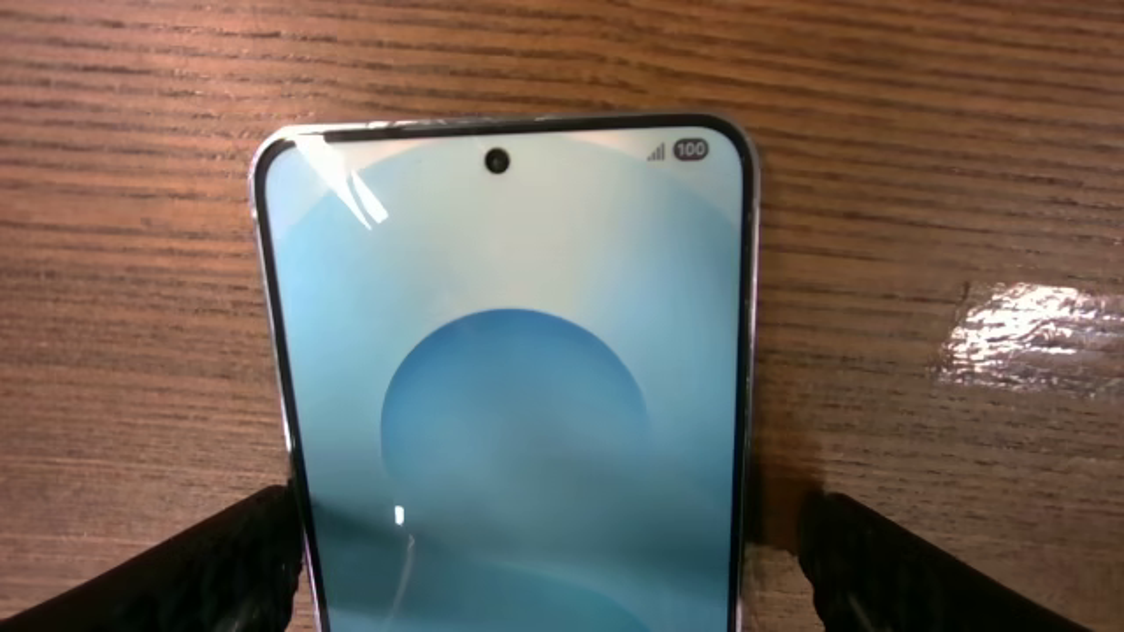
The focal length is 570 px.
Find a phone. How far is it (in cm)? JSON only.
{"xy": [510, 260], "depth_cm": 8.4}
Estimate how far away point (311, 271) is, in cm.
8.5
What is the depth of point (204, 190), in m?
0.086
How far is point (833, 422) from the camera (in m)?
0.094
